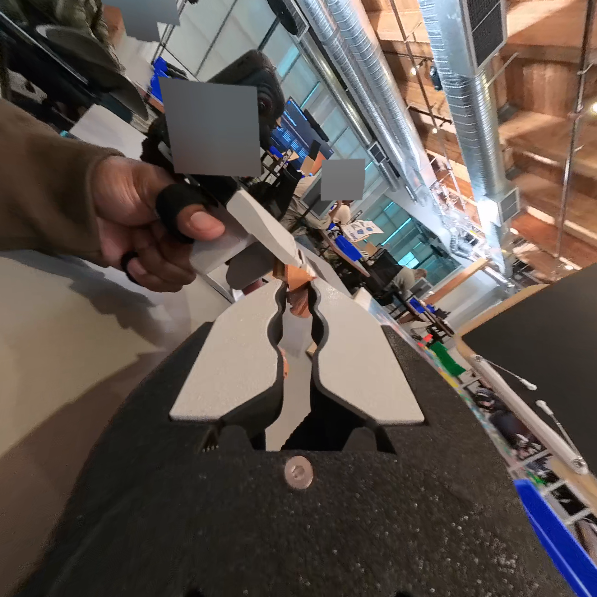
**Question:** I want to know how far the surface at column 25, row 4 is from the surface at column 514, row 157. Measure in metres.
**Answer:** 5.580 m.

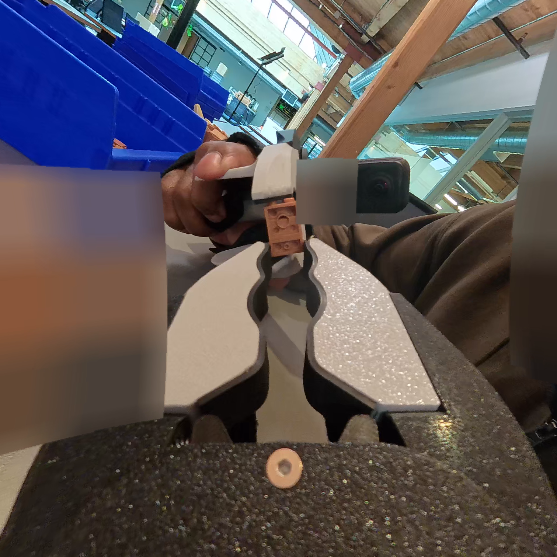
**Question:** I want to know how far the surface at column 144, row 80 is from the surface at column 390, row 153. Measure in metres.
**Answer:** 5.135 m.

